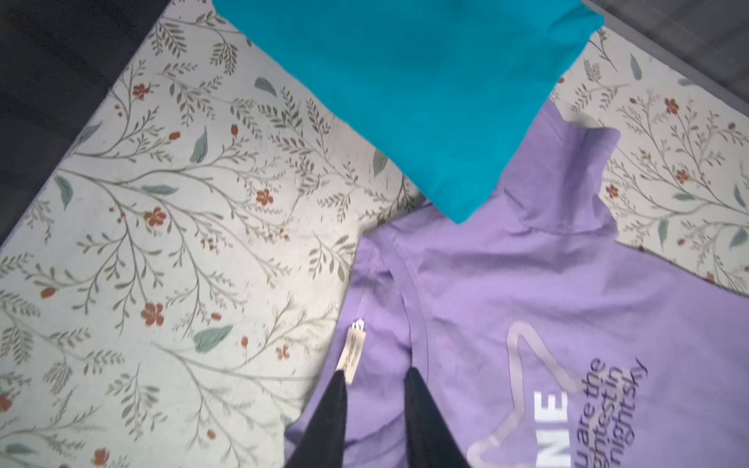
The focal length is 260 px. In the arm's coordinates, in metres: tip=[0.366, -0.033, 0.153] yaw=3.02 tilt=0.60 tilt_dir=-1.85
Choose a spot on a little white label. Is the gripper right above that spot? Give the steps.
Little white label: pixel (352, 351)
Where the gripper would land: (354, 317)
Offset right in the image ≈ -0.002 m
Offset up in the image ≈ -0.027 m
Image right, in the arm's axes = (cos(yaw), sin(yaw)) = (cos(3.02), sin(3.02)) = (-0.993, 0.121)
Image up, in the arm's axes = (-sin(yaw), cos(yaw)) = (-0.121, -0.993)
Move = offset right × image right + offset up × image up = -0.002 × (-0.993, 0.121) + (-0.027) × (-0.121, -0.993) = (0.005, 0.027) m
Target = tip + move = (0.366, -0.033) + (0.005, 0.027) = (0.371, -0.006) m
Length of the move = √(0.005² + 0.027²) = 0.027 m
Lined up (within 0.02 m)? 0.027 ≥ 0.02, so no
